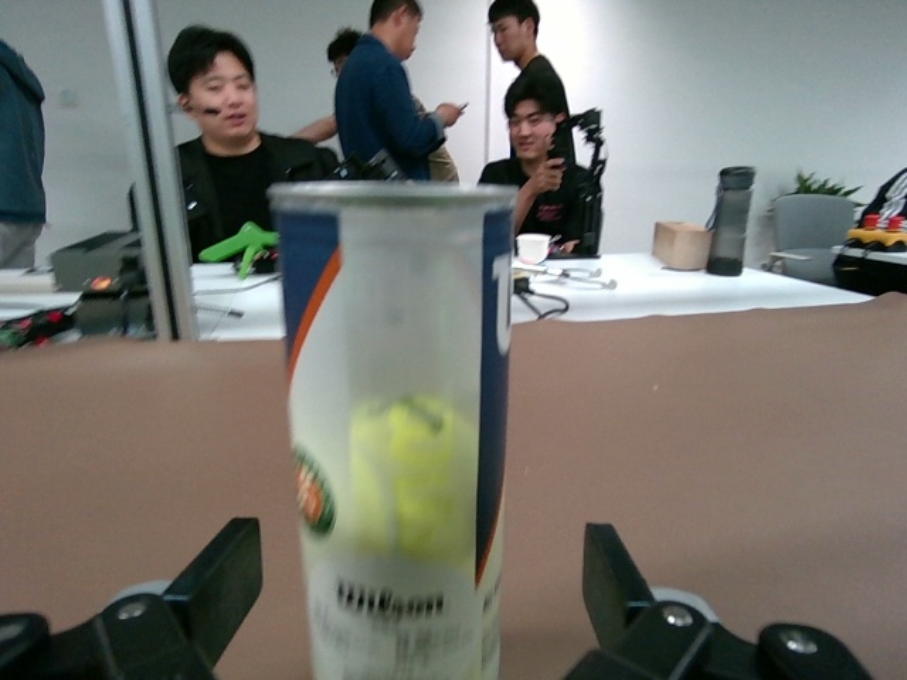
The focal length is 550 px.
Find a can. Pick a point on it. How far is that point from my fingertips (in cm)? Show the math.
Where the fingertips would meet: at (423, 553), depth ≈ 16.4 cm
Can: at (398, 441), depth ≈ 15.6 cm
Ahead = object depth - fingertip depth = 15.6 - 16.4 = -0.8 cm
Right of the fingertips ≈ -0.6 cm
Down from the fingertips ≈ -3.5 cm
Distance = sqrt(ahead^2 + right^2 + down^2) = sqrt((-0.8)^2 + (-0.6)^2 + (-3.5)^2) = 3.6 cm
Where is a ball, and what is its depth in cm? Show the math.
Pixel: (404, 475)
Edges: (352, 478), (476, 478)
Size in the image = 476 - 352 = 124 px
Real size ≈ 3.8 cm
Distance from the camera = focal length * real size / size in the image = 550 * 3.8 / 124 = 16.9 cm
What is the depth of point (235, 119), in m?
1.36
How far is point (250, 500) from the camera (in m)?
0.37
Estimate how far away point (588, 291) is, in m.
1.06
